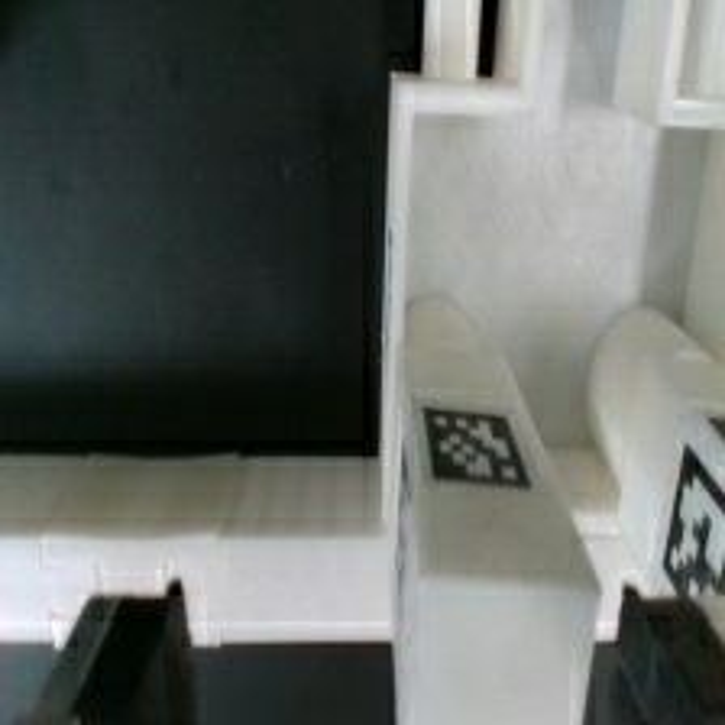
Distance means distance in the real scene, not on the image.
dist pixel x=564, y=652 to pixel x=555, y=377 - 0.093 m
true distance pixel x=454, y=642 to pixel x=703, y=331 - 0.122 m
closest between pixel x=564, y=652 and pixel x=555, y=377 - pixel x=564, y=652
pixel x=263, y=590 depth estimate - 0.150 m
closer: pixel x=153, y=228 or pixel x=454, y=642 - pixel x=454, y=642
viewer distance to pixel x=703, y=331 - 0.162 m
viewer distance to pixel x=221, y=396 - 0.173 m
